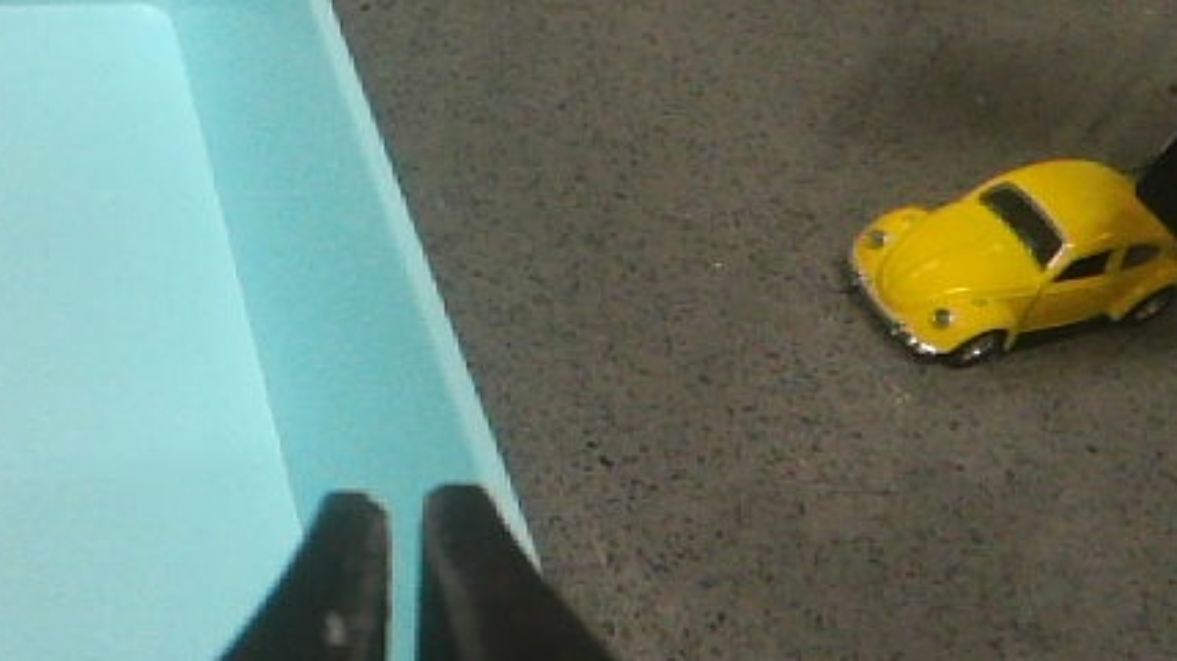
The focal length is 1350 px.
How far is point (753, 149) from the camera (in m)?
0.450
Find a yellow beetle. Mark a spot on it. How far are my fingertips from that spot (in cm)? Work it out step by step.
Where the fingertips would meet: at (397, 650), depth ≈ 11.6 cm
Yellow beetle: at (1054, 245), depth ≈ 38.8 cm
Ahead = object depth − fingertip depth = 38.8 − 11.6 = 27.2 cm
Right of the fingertips ≈ 18.6 cm
Down from the fingertips ≈ -3.9 cm
Distance = √(ahead² + right² + down²) = √(27.2² + 18.6² + (-3.9)²) = 33.2 cm
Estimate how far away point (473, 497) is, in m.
0.110
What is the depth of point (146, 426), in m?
0.326
